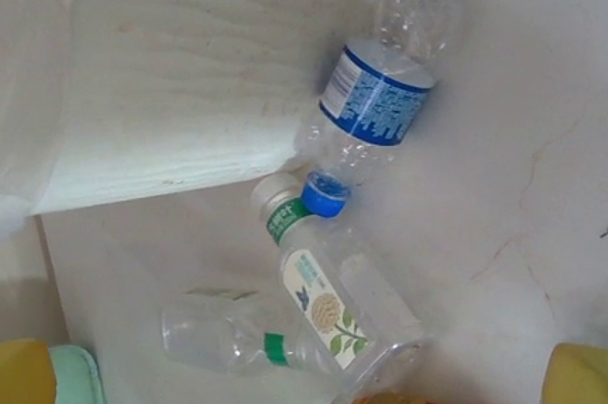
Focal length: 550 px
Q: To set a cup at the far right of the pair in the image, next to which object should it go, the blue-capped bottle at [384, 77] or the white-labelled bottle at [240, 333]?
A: the blue-capped bottle
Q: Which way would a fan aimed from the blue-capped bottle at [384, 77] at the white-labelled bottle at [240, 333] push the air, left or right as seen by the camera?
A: left
